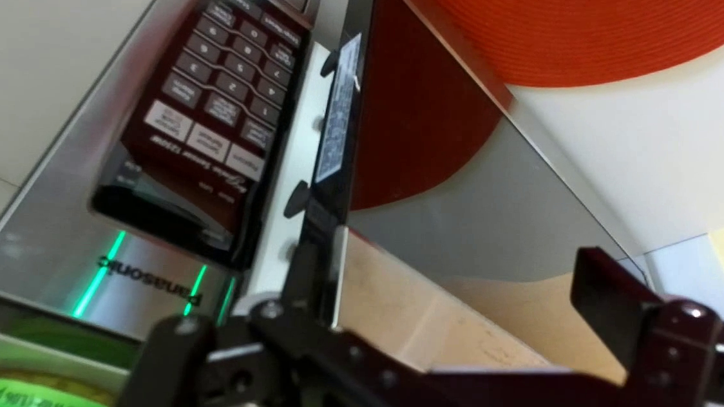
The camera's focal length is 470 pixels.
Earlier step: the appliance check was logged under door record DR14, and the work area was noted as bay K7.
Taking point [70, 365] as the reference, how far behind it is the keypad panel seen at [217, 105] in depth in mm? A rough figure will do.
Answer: approx. 41 millimeters
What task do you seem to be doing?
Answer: Opening or closing a microwave door
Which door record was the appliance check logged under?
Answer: DR14
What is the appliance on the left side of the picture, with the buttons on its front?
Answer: A microwave oven
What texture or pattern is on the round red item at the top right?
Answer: Fine concentric rings
